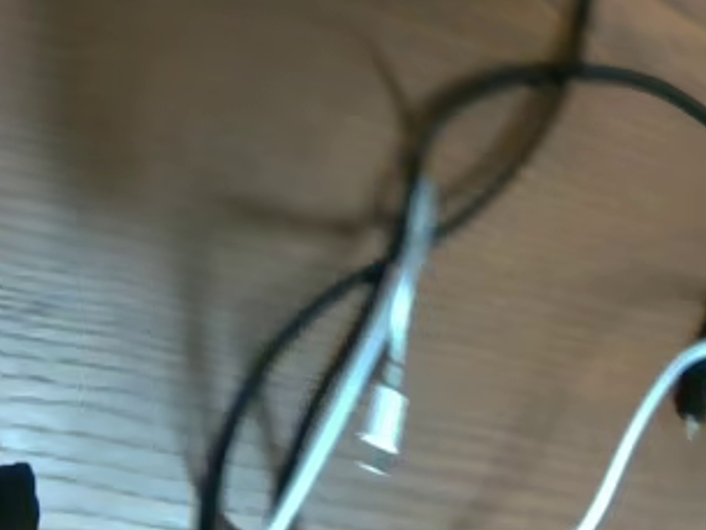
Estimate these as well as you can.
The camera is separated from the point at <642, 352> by 254 mm.
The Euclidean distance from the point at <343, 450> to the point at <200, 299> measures 64 mm.
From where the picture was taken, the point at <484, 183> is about 229 mm away.
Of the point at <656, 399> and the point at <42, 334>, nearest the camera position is the point at <42, 334>.
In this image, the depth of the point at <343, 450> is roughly 231 mm.
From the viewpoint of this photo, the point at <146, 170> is 203 mm away.
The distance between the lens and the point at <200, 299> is 212 mm.
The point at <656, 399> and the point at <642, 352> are 19 mm apart.
